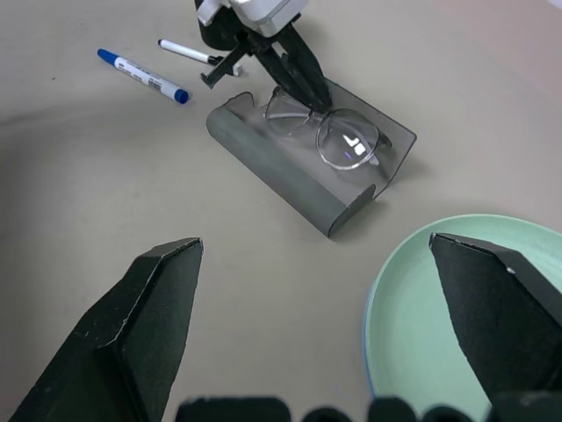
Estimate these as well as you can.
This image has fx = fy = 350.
distance camera to the spot at pixel <371, 213> (inches)	10.3
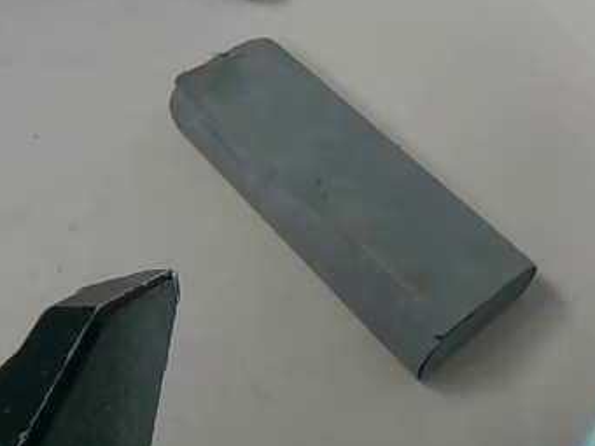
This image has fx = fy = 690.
distance camera to the case at <345, 203> (inches)	9.2
